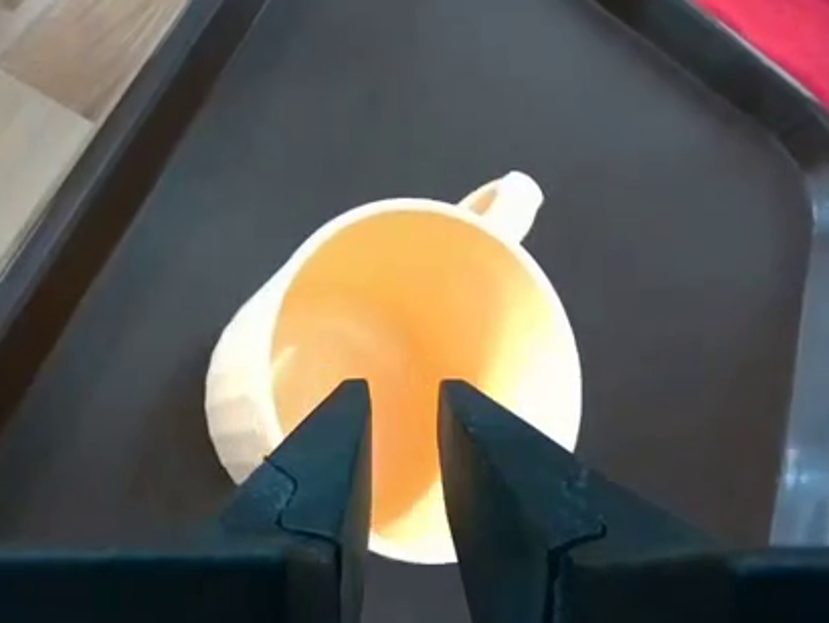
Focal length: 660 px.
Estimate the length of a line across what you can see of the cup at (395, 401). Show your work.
Physical size ≈ 8.4 cm
Endpoints: (353, 208), (430, 562)
Size in the image = sqrt((430 - 353)^2 + (562 - 208)^2) = 362 px
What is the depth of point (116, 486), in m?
0.207
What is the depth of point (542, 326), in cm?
17.6
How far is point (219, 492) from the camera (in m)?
0.219
